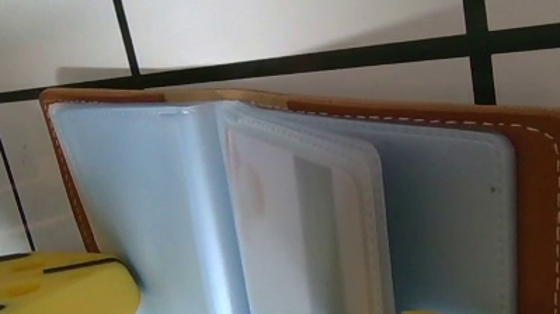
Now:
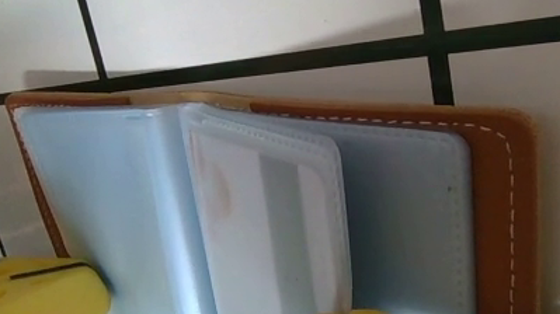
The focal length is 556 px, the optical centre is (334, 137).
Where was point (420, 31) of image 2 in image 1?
[462, 31]
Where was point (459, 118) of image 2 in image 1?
[505, 118]
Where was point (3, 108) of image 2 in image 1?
[37, 103]
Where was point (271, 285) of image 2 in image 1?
[306, 283]
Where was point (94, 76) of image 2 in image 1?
[127, 72]
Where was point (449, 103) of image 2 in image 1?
[491, 102]
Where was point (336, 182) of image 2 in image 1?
[376, 182]
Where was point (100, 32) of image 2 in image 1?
[133, 29]
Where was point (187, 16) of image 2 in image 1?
[222, 13]
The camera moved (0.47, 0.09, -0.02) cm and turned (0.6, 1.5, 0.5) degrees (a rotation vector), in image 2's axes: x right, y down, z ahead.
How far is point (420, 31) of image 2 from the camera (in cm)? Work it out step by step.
Match in image 1: (462, 31)
Lens distortion: small
Corrected for the turn = (462, 31) rotated by (-0.6, -1.5, -0.5) degrees = (446, 37)
Shift in x = 446 - 420 = 26 px
Pixels from centre = 446 - 334 = 112 px
Depth = (focal length · move right - pixels from centre · move ahead) / shift = (556 · 0.47 - 112 · (-0.02)) / 26 = (261.32 - (-2.24)) / 26 = 263.56 / 26 = 10.1 cm
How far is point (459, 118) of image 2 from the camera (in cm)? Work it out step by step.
Match in image 1: (505, 118)
Lens distortion: small
Corrected for the turn = (505, 118) rotated by (-0.6, -1.5, -0.5) degrees = (489, 123)
Shift in x = 489 - 459 = 30 px
Pixels from centre = 489 - 334 = 155 px
Depth = (focal length · move right - pixels from centre · move ahead) / shift = (556 · 0.47 - 155 · (-0.02)) / 30 = (261.32 - (-3.1)) / 30 = 264.42 / 30 = 8.8 cm
